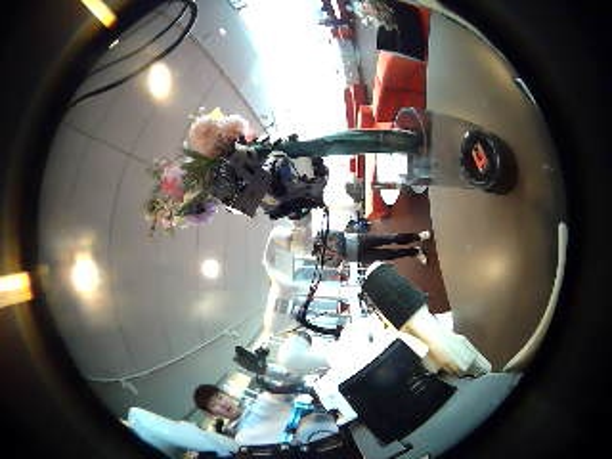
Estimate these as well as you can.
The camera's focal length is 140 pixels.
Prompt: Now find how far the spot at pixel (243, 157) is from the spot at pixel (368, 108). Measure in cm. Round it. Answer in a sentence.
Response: The distance separating the spot at pixel (368, 108) and the spot at pixel (243, 157) is roughly 250cm.

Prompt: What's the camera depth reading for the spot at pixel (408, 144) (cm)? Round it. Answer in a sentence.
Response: In this image, the depth of the spot at pixel (408, 144) is roughly 16cm.

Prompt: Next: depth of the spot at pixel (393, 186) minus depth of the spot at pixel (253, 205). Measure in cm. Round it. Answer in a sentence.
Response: The camera's distance to the spot at pixel (393, 186) is greater than its distance to the spot at pixel (253, 205) by 121cm.

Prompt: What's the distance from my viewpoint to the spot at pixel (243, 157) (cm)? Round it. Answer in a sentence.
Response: Looking through the camera, the spot at pixel (243, 157) is about 18cm away.

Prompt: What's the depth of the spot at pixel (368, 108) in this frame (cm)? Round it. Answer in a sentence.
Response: Looking through the camera, the spot at pixel (368, 108) is about 167cm away.

